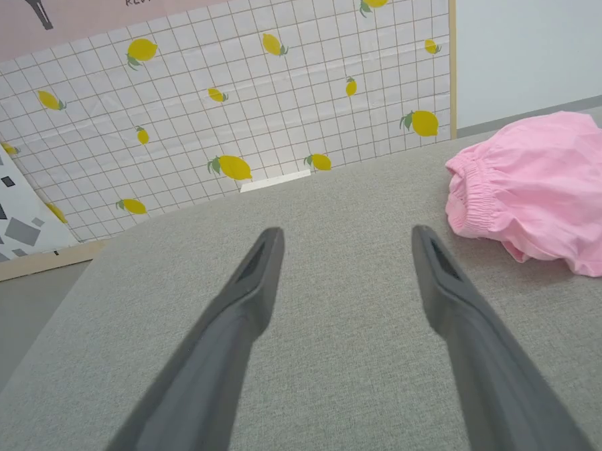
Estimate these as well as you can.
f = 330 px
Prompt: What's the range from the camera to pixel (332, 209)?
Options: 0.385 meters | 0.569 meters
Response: 0.385 meters

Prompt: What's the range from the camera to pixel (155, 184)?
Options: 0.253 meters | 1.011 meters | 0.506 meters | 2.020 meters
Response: 1.011 meters

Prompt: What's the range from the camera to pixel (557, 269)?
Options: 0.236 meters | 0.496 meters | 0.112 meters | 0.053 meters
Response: 0.236 meters

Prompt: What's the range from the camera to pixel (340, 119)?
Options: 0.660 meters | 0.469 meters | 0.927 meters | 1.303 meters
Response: 0.927 meters

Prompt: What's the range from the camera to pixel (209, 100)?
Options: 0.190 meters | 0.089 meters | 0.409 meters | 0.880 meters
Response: 0.880 meters

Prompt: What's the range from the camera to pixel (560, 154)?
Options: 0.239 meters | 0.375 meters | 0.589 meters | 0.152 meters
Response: 0.239 meters

